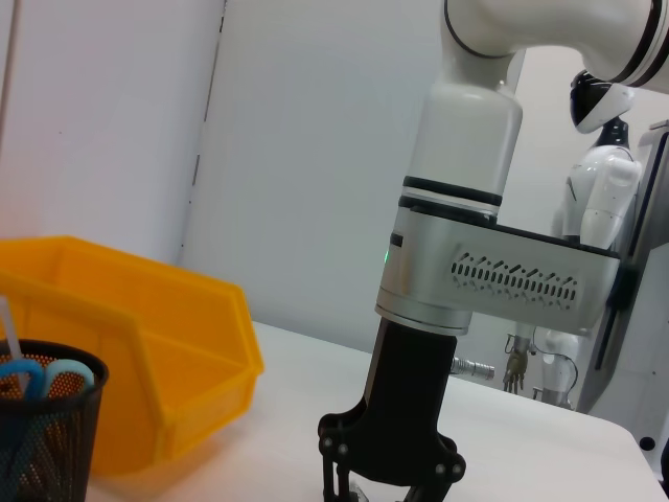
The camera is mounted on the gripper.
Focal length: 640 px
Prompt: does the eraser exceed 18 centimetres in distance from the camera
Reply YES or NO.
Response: I don't see an eraser.

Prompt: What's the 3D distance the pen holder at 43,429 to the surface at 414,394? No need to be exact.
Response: 20 centimetres

